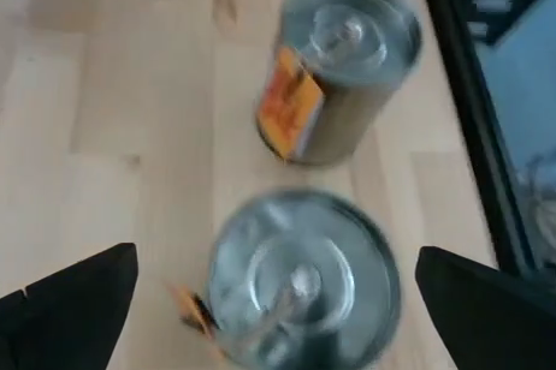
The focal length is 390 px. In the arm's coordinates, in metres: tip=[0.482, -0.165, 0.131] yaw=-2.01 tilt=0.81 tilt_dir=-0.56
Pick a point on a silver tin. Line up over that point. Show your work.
Silver tin: at (302, 279)
Going straight down, the gripper lands at: (253, 291)
Gap right in the picture ≈ 0.020 m
Gap up in the picture ≈ 0.005 m
Picture right, in the arm's axes = (cos(yaw), sin(yaw)) = (cos(-2.01), sin(-2.01)) = (-0.425, -0.905)
Picture up, in the arm's axes = (-sin(yaw), cos(yaw)) = (0.905, -0.425)
Move = gap right × picture right + gap up × picture up = 0.020 × (-0.425, -0.905) + 0.005 × (0.905, -0.425) = (-0.004, -0.020) m
Target = tip + move = (0.482, -0.165) + (-0.004, -0.020) = (0.478, -0.185) m
Length of the move = √((-0.004)² + (-0.020)²) = 0.02040 m
Already lined up (within 0.02 m)? 0.02040 ≥ 0.02, so no
